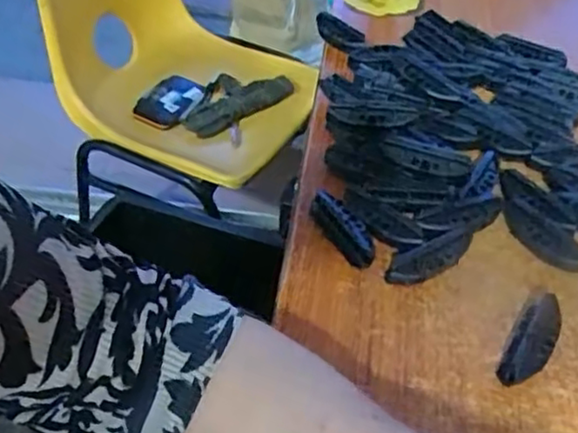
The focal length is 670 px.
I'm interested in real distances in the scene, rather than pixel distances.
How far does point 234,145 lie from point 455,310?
25.21 inches

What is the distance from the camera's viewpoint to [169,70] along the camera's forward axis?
119.5 cm

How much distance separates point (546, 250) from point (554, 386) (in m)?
0.105

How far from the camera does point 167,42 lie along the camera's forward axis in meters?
1.203

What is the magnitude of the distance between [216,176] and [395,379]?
60.4 centimetres

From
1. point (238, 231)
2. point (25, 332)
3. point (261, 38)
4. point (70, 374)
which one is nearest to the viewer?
point (25, 332)

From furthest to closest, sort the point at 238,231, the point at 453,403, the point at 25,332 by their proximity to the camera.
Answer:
the point at 238,231 > the point at 453,403 > the point at 25,332

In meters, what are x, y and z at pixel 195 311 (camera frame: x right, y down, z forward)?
(-0.051, 0.052, 0.364)

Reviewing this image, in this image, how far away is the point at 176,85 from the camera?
3.802 feet

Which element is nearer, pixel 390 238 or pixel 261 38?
pixel 390 238

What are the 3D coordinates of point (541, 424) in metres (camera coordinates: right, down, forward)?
(0.147, 0.122, 0.389)

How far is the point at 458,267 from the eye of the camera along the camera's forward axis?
467 mm

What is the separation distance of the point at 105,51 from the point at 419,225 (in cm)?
84.7

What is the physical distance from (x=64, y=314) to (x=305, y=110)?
2.934 ft

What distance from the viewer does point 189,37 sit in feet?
3.983

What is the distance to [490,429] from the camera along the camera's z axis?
38.9cm

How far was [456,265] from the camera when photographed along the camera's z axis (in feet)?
1.535

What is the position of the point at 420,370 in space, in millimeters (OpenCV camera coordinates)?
(82, 96, 414)

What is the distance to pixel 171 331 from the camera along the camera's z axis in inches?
13.94

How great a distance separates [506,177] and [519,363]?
0.566 ft

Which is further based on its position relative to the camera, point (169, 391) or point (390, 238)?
point (390, 238)

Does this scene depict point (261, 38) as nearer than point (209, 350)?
No

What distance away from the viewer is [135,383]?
335 mm
